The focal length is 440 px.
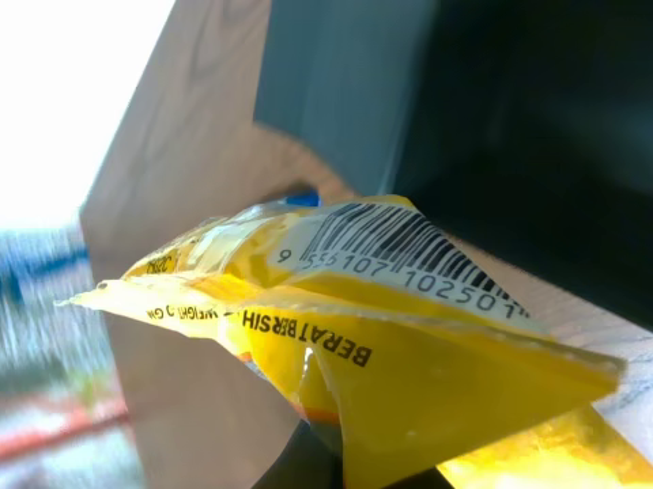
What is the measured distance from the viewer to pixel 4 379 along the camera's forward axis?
2.509ft

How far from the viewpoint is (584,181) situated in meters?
0.222

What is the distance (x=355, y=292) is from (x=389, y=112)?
0.815 ft

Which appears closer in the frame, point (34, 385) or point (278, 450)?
point (278, 450)

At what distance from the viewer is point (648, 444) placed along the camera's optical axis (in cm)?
21.4

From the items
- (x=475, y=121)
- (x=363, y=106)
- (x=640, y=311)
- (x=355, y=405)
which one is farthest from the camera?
(x=363, y=106)

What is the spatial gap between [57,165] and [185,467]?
52.3cm

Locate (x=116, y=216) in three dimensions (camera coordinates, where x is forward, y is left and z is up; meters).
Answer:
(0.739, 0.343, 0.046)

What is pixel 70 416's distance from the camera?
79.5 cm

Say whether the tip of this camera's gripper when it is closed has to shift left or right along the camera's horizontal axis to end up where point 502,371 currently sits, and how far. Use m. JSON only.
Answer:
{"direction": "right", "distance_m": 0.023}

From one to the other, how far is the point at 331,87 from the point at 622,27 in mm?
198

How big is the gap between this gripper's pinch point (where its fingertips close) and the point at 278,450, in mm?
405

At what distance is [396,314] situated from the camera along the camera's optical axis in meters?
0.076

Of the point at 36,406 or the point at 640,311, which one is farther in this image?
the point at 36,406

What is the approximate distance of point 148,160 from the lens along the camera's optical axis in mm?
621

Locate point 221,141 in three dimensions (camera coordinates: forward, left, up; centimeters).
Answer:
(47.8, 11.2, 11.0)

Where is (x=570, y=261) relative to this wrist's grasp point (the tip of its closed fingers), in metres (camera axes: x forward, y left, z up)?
(0.135, -0.127, 0.025)

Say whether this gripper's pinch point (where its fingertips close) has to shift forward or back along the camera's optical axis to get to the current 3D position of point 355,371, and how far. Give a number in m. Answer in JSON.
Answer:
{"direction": "back", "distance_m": 0.023}

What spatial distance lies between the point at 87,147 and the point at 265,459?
0.566 m

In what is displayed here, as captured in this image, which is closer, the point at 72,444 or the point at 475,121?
the point at 475,121

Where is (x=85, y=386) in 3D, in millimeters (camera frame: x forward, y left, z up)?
(817, 435, -257)

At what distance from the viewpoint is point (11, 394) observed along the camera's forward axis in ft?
2.507

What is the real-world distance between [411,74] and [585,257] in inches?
6.27

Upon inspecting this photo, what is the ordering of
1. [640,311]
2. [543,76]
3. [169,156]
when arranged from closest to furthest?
[640,311] → [543,76] → [169,156]

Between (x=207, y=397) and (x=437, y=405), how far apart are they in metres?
0.544

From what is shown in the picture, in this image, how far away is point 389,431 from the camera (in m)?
0.067

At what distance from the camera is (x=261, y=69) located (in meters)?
0.408
